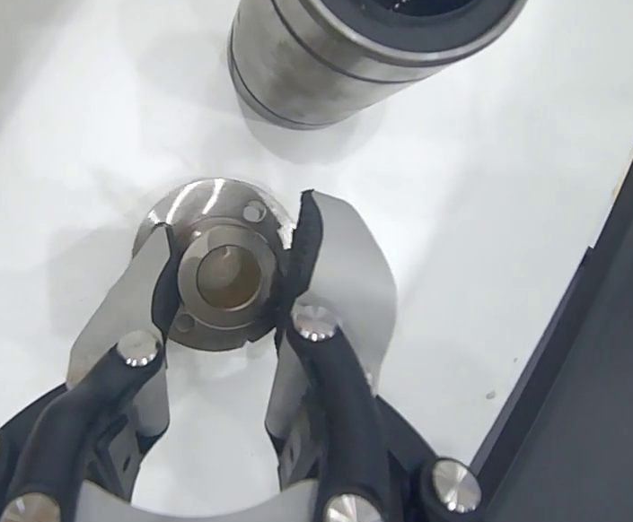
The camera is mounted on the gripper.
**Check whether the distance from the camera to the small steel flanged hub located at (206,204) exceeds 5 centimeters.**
yes

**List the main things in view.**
Gripper, flanged metal part, metal cylinder, white surface, dark panel

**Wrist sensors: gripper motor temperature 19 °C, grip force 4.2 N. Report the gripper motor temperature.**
19 °C

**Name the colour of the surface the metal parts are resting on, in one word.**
White

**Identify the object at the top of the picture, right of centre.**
It is a metal cylinder with a dark inner ring at its open end.

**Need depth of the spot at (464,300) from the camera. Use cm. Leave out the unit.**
17.1

